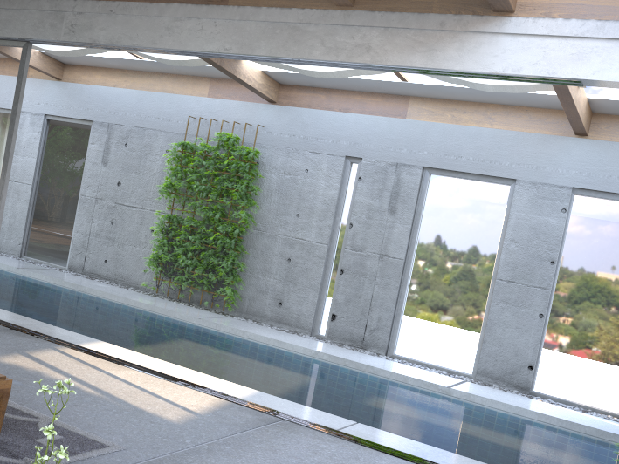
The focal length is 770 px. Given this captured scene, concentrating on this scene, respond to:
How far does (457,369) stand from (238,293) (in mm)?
3188

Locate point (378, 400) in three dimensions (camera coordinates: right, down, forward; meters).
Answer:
(0.67, 1.65, 7.53)

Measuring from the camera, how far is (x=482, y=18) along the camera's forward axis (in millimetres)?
5367

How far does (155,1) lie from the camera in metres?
6.62

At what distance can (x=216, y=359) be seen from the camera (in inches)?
313

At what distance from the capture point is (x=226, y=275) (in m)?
10.9

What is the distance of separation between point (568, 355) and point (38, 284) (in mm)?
7098

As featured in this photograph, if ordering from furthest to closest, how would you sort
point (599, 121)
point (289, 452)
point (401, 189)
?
point (401, 189)
point (599, 121)
point (289, 452)

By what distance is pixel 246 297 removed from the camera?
36.0 ft

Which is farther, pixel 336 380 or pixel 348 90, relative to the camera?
pixel 348 90

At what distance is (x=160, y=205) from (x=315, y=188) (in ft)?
8.62

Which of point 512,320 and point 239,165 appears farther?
point 239,165

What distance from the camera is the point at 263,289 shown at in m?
10.8

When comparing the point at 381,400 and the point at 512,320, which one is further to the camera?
the point at 512,320

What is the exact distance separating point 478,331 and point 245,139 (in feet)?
13.9

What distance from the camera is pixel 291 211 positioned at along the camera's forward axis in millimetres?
10751

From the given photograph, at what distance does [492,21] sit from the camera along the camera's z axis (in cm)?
533

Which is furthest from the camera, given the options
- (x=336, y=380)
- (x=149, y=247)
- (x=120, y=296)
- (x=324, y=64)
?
(x=149, y=247)

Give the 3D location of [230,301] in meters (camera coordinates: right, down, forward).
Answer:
(-1.13, 0.98, 10.91)

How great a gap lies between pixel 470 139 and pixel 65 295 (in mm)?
5684

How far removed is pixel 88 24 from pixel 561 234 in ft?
18.8

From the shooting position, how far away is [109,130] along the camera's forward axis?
40.4 ft

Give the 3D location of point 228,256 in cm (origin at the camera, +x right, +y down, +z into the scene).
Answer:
(-115, 35, 1086)
